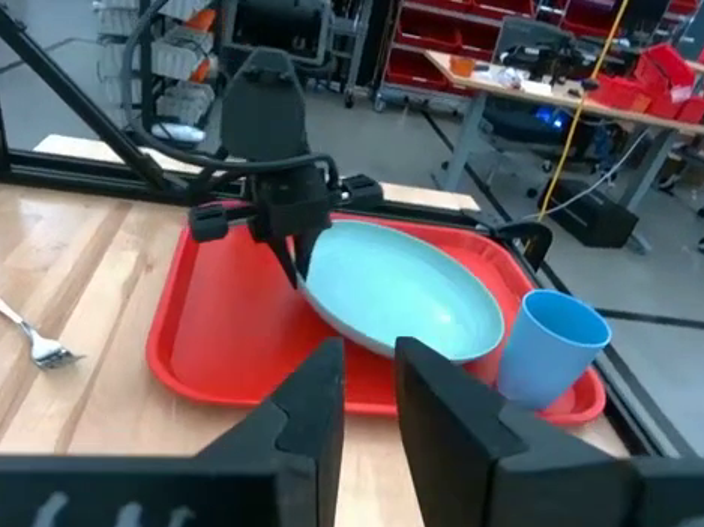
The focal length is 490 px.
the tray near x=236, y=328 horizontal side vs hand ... left
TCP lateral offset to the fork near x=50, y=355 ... 24 cm left
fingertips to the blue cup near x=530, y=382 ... 18 cm right, 19 cm down, 28 cm forward
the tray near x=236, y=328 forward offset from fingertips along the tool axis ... 34 cm
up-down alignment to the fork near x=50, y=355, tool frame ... 15 cm down
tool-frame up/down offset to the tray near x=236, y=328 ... 17 cm down
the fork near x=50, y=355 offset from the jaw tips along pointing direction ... 27 cm
